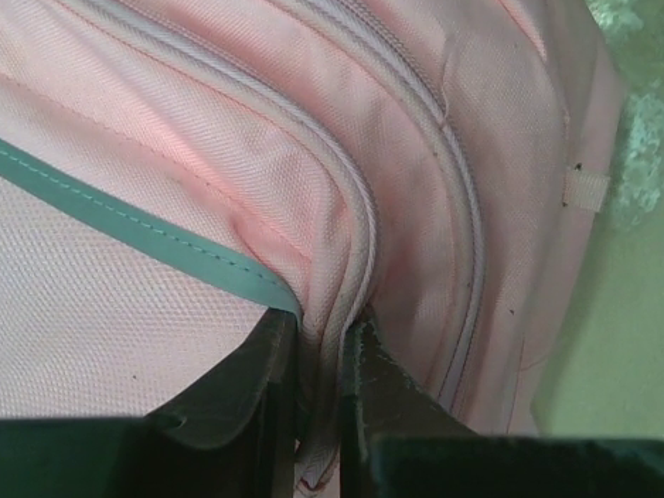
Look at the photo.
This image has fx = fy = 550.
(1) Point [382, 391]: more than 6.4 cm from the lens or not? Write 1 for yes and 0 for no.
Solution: 1
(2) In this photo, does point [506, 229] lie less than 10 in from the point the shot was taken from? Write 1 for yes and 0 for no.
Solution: 1
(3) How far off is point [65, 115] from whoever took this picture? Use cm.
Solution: 14.6 cm.
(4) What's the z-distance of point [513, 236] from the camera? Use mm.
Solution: 148 mm.
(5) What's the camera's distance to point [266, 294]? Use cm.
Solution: 12.9 cm.
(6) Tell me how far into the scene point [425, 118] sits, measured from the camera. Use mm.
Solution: 133 mm.
